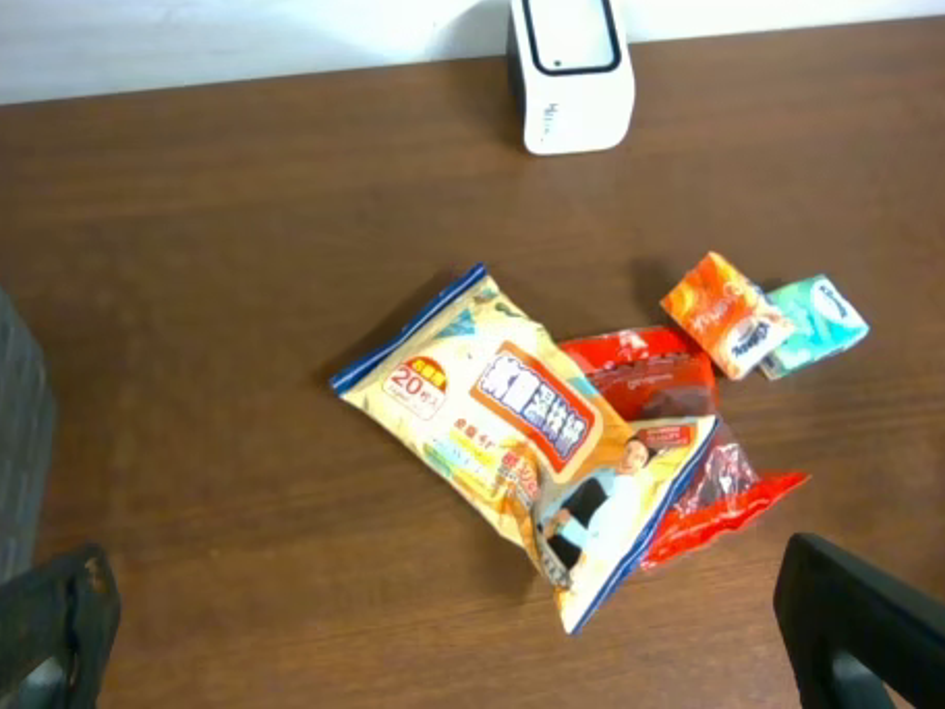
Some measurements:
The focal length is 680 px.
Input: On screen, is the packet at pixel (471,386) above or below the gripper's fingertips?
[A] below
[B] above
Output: [B] above
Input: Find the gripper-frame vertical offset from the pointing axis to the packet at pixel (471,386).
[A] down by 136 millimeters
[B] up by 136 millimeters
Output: [A] down by 136 millimeters
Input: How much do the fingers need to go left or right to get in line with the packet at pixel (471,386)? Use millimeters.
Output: right by 12 millimeters
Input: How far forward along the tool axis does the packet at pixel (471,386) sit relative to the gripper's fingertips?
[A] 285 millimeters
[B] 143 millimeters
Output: [A] 285 millimeters
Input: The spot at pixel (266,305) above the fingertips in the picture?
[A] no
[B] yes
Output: [B] yes
